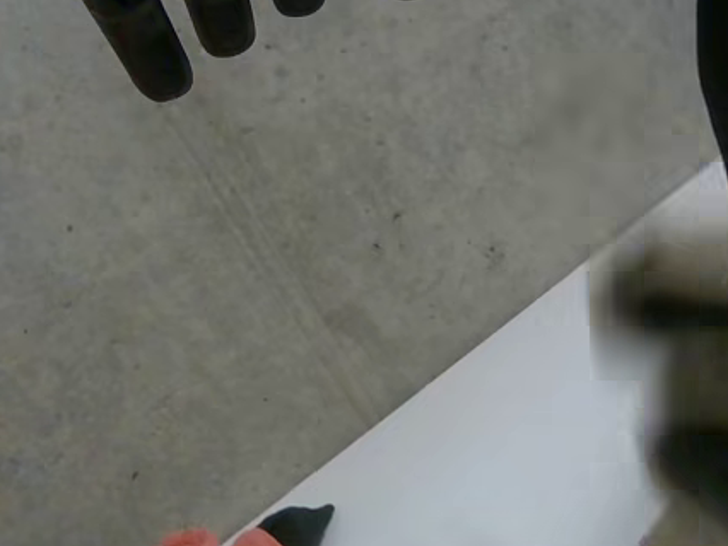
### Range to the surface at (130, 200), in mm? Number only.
637

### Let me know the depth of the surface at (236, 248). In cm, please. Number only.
66.4

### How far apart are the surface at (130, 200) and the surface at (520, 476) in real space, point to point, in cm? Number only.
42.6

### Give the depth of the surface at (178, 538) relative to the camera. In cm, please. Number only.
41.2

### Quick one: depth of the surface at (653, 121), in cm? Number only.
82.0

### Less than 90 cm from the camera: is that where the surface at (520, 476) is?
yes

